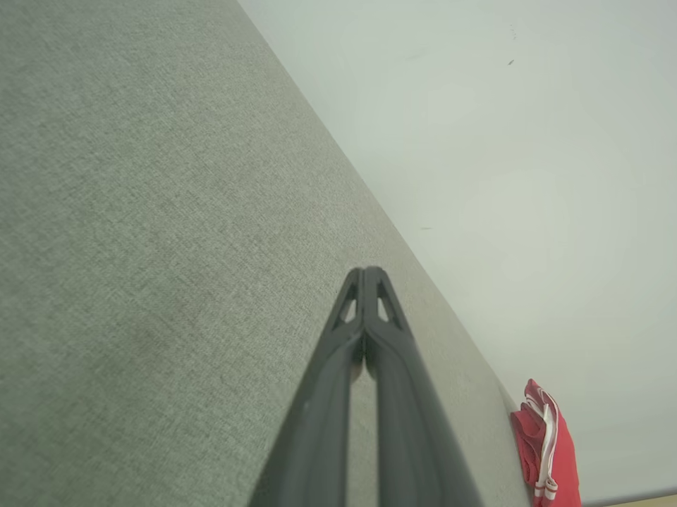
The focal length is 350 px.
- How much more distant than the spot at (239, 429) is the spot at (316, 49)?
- 14.7 inches
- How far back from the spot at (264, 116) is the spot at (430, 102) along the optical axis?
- 8.2 inches
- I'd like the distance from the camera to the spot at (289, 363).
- 8.1 inches
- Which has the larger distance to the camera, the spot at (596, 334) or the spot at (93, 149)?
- the spot at (596, 334)
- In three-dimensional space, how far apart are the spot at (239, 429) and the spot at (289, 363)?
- 1.9 inches
